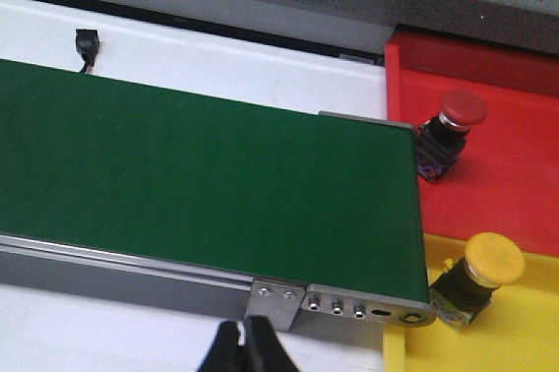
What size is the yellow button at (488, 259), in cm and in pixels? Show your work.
True span ≈ 3.7 cm
Edge pixels: (465, 259), (524, 259)
Span in pixels = 524 - 465 = 59 px
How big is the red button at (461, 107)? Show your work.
True span ≈ 3.6 cm
Edge pixels: (442, 107), (486, 107)
Span in pixels = 486 - 442 = 44 px
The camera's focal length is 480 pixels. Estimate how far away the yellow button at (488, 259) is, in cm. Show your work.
Distance from the camera = focal length · true span / span in pixels = 480 · 3.7 / 59 = 30.1 cm
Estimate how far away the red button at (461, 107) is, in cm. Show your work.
Distance from the camera = focal length · true span / span in pixels = 480 · 3.6 / 44 = 39.3 cm
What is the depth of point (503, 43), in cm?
48.3
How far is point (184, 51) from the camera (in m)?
0.510
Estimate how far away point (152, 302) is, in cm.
34.4
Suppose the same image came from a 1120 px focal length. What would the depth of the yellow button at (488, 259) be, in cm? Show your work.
Distance from the camera = focal length · true span / span in pixels = 1120 · 3.7 / 59 = 70.2 cm
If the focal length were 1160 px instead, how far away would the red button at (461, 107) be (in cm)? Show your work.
Distance from the camera = focal length · true span / span in pixels = 1160 · 3.6 / 44 = 94.9 cm
